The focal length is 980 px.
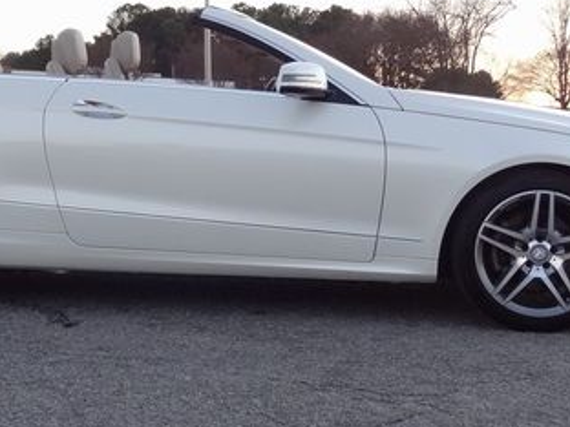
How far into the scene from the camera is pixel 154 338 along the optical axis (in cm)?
427

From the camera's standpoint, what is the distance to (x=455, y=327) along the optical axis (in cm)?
470

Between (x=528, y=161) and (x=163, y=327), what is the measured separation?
1.85m

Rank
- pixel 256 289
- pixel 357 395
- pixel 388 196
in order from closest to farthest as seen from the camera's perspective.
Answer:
pixel 357 395 < pixel 388 196 < pixel 256 289

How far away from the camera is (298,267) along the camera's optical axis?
4.67 metres

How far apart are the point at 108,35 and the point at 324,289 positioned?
6.13ft

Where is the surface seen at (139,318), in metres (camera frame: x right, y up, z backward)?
(-0.70, -0.50, -4.68)

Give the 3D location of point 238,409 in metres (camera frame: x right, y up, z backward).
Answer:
(-0.16, -0.66, -3.33)

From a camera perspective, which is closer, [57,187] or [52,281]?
[57,187]

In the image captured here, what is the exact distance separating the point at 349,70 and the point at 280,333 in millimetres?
1333

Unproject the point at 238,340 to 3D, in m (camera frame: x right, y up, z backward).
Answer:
(-0.20, -0.55, -4.29)

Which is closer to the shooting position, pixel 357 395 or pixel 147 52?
pixel 357 395

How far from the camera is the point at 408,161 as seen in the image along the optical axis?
4.64 m

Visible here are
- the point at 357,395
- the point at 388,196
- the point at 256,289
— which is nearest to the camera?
the point at 357,395

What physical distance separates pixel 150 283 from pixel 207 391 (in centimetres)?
216

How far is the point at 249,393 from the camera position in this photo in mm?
3519

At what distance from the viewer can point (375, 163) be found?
15.2 feet

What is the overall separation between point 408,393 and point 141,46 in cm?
254

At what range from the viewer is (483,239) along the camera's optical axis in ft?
15.2

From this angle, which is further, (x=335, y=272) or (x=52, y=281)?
(x=52, y=281)

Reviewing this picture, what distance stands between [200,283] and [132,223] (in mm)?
1086

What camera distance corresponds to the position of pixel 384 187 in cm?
463

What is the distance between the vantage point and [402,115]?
4.72 metres
